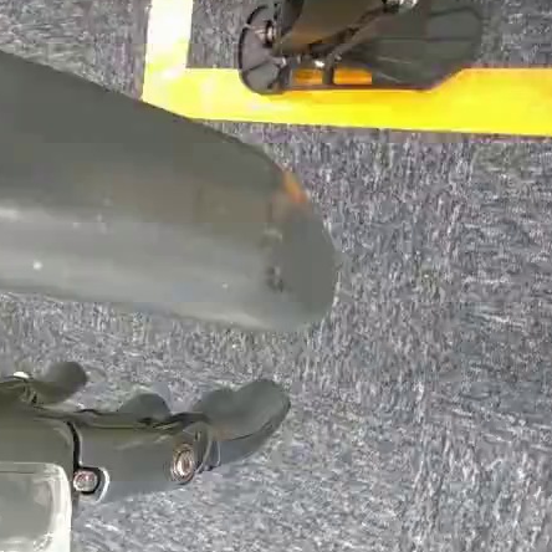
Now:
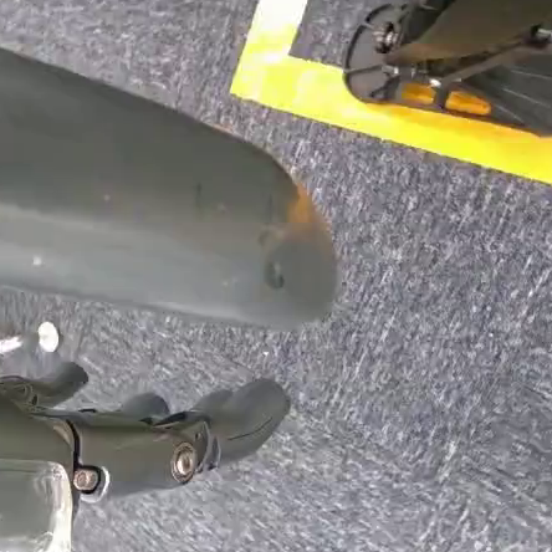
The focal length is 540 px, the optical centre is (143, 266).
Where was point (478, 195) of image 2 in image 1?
[382, 155]
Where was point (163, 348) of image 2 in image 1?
[137, 367]
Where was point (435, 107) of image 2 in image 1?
[325, 86]
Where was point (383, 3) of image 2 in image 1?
[258, 5]
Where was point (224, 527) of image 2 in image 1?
[236, 524]
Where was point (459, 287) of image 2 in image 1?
[388, 240]
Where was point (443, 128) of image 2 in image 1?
[337, 103]
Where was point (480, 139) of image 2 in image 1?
[370, 106]
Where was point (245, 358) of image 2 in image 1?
[216, 356]
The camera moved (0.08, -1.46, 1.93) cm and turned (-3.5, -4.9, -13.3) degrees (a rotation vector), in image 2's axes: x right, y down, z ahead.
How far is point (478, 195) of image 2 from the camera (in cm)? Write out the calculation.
Same point in image 1: (382, 155)
Lens distortion: small
With the camera's turn undone = (382, 155) rotated by (3.5, 4.9, 13.3) degrees = (467, 182)
Shift in y = 182 - 195 = -13 px
Pixels from centre = 182 - 266 = -84 px
Depth = (focal length * move down - pixels from centre * move ahead) / shift = (540 * (-1.46) - (-84) * 1.93) / (-13) = (-788.4 - (-162.12)) / (-13) = -626.28 / (-13) = 48.2 cm
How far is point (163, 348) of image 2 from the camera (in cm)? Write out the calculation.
Same point in image 1: (137, 367)
Lens distortion: small
With the camera's turn undone = (137, 367) rotated by (3.5, 4.9, 13.3) degrees = (164, 335)
Shift in y = 335 - 348 = -13 px
Pixels from centre = 335 - 266 = 69 px
Depth = (focal length * move down - pixels from centre * move ahead) / shift = (540 * (-1.46) - 69 * 1.93) / (-13) = (-788.4 - 133.17) / (-13) = -921.57 / (-13) = 70.9 cm
